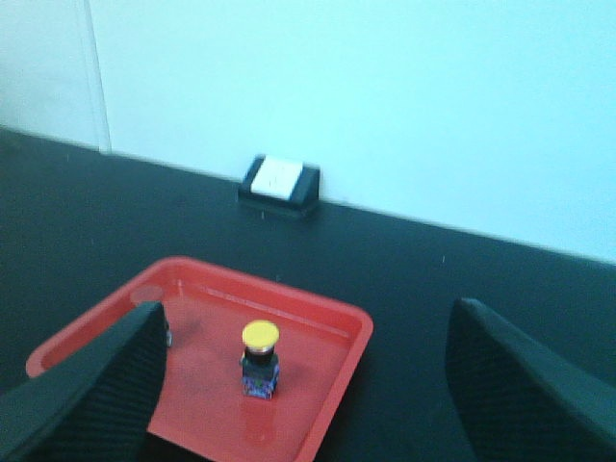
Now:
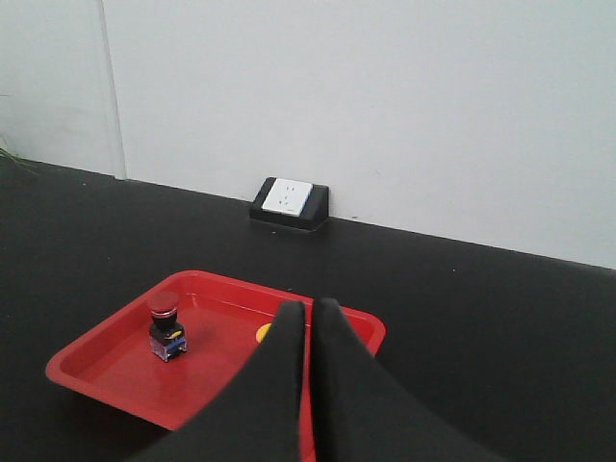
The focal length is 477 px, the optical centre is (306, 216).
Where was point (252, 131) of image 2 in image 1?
[242, 107]
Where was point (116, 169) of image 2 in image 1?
[101, 140]
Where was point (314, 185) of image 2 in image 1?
[304, 166]
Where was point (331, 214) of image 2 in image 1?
[321, 197]
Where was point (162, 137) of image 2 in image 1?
[147, 110]
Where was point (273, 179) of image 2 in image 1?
[263, 157]
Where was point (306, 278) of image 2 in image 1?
[295, 266]
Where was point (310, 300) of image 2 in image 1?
[299, 293]
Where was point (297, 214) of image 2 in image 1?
[287, 197]
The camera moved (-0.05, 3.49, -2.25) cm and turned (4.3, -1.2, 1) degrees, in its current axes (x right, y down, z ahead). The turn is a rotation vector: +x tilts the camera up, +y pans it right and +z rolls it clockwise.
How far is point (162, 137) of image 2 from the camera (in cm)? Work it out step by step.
Match in image 1: (147, 110)
Lens distortion: small
Without the rotation = (147, 110) rotated by (-4.3, 1.2, -1) degrees = (159, 150)
Parallax in y = 150 − 137 = 13 px
Pixels from centre = 150 − 216 = -66 px
Depth = (focal length × move down − pixels from centre × move ahead) / parallax = (477 × 3.49 − (-66) × (-2.25)) / 13 = (1664.73 − 148.5) / 13 = 1516.23 / 13 = 116.6 cm
